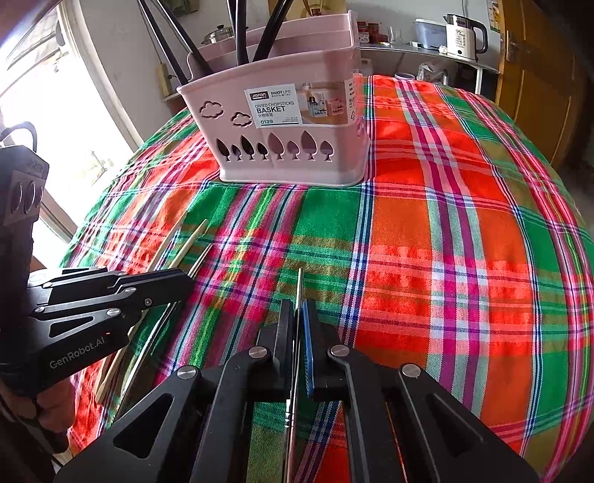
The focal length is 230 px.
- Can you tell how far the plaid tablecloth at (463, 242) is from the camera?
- 12.5 cm
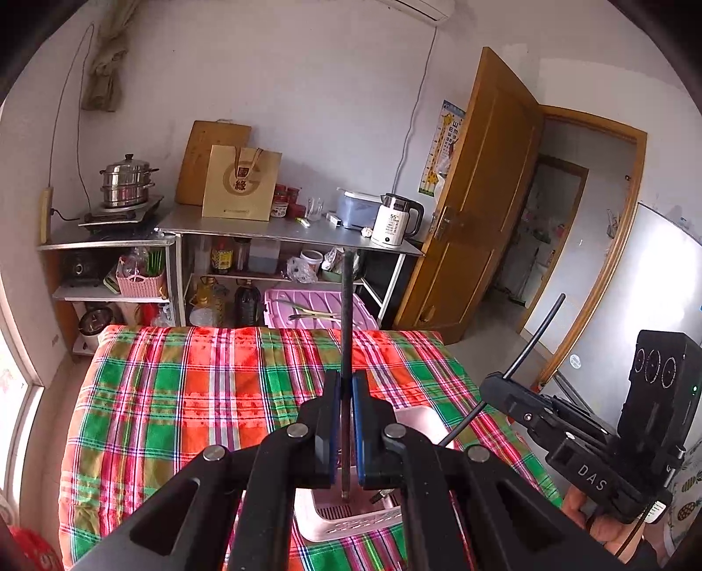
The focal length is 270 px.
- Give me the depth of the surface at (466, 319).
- 193.3 cm
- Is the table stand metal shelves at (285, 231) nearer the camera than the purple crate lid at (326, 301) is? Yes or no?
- yes
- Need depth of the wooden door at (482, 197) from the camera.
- 127.7 cm
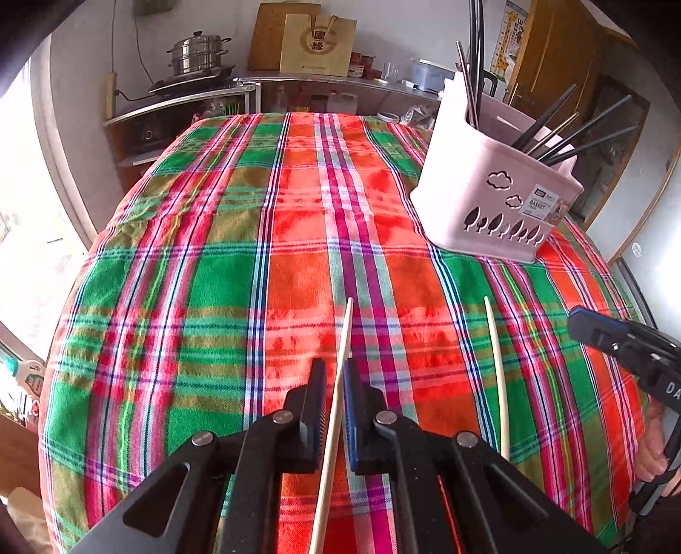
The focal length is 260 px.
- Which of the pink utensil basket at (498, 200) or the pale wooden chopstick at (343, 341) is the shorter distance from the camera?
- the pale wooden chopstick
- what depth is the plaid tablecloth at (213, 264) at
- 17.1 cm
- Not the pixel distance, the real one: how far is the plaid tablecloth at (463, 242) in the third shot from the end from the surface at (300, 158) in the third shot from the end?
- 14.0 cm
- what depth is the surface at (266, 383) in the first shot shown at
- 6.7 cm
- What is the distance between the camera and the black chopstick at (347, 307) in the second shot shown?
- 11.9 cm
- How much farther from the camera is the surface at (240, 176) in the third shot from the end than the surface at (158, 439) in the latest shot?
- 11.0 cm
